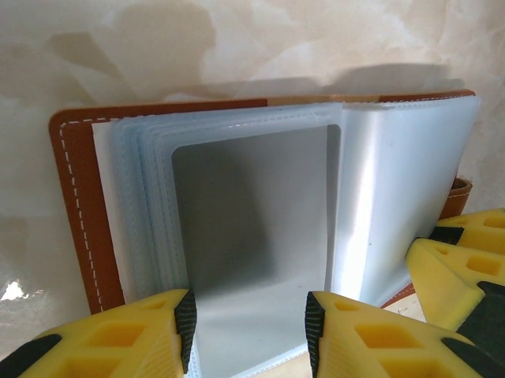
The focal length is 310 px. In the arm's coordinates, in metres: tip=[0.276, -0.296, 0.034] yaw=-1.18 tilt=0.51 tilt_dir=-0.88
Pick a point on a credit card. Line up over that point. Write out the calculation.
Credit card: pixel (252, 228)
Going straight down, the gripper lands at: (237, 289)
Error right in the image ≈ 0.005 m
Error up in the image ≈ 0.021 m
Image right, in the arm's axes = (cos(yaw), sin(yaw)) = (cos(-1.18), sin(-1.18)) = (0.381, -0.925)
Image up, in the arm's axes = (-sin(yaw), cos(yaw)) = (0.925, 0.381)
Move = error right * image right + error up * image up = 0.005 * (0.381, -0.925) + 0.021 * (0.925, 0.381) = (0.021, 0.003) m
Target = tip + move = (0.276, -0.296) + (0.021, 0.003) = (0.297, -0.293) m
Distance to move = sqrt(0.021^2 + 0.003^2) = 0.021 m
Lined up already (within 0.02 m)? 0.021 >= 0.02, so no
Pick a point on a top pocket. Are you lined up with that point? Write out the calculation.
Top pocket: pixel (335, 197)
Going straight down, the gripper lands at: (237, 289)
Error right in the image ≈ 0.038 m
Error up in the image ≈ 0.027 m
Image right, in the arm's axes = (cos(yaw), sin(yaw)) = (cos(-1.18), sin(-1.18)) = (0.381, -0.925)
Image up, in the arm's axes = (-sin(yaw), cos(yaw)) = (0.925, 0.381)
Move = error right * image right + error up * image up = 0.038 * (0.381, -0.925) + 0.027 * (0.925, 0.381) = (0.039, -0.025) m
Target = tip + move = (0.276, -0.296) + (0.039, -0.025) = (0.315, -0.321) m
Distance to move = sqrt(0.039^2 + (-0.025)^2) = 0.046 m
Lined up (within 0.02 m)? 0.046 >= 0.02, so no
